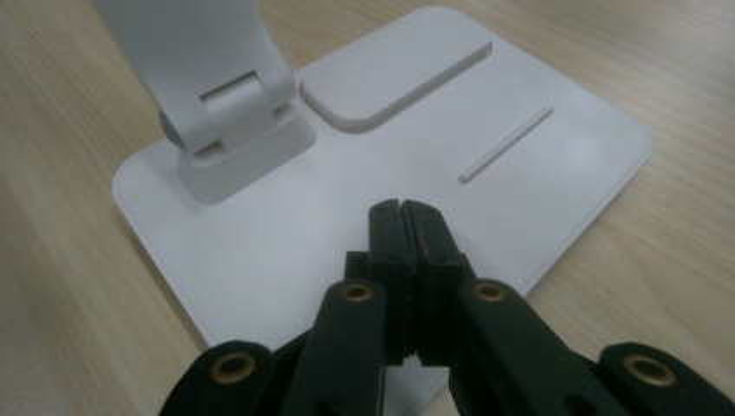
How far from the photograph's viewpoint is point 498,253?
11.7 cm

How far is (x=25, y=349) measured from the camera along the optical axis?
0.111m

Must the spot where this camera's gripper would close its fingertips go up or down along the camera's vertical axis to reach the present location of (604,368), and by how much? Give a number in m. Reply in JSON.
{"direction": "down", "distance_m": 0.017}

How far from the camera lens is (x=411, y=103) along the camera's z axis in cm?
14.9

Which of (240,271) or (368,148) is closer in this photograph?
(240,271)

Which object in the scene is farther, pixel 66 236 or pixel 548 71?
pixel 548 71

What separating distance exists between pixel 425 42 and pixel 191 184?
11.3 centimetres

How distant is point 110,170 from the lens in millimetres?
150

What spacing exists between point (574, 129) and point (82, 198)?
7.51 inches

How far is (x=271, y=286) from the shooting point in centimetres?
10.9

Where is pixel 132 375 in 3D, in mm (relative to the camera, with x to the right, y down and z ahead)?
(-68, 48, 108)

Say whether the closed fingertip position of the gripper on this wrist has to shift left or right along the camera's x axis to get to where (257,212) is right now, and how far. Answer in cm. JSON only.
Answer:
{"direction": "left", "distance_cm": 4.4}

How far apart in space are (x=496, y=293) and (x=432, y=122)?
9.0 cm

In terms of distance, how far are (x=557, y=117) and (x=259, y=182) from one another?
0.385ft

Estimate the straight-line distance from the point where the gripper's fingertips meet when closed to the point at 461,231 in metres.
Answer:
0.023

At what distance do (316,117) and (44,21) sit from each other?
185 mm

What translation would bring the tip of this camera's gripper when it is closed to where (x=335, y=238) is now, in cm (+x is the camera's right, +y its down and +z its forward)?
(-1.9, 0.3, 0.5)

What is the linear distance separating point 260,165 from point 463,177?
6.9 centimetres

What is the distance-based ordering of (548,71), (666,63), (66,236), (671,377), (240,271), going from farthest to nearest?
1. (666,63)
2. (548,71)
3. (66,236)
4. (240,271)
5. (671,377)

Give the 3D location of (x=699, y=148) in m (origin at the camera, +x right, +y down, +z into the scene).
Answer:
(0.143, -0.026, 0.161)

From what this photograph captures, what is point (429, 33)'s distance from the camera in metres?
0.168

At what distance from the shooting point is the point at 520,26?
213 mm

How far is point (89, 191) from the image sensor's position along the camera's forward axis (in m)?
0.144

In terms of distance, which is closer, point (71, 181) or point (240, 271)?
point (240, 271)

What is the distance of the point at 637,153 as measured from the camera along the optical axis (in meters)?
0.140

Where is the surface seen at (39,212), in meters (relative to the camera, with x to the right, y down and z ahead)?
(-0.121, 0.002, 0.138)

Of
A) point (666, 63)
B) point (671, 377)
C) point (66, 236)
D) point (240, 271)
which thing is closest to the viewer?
point (671, 377)
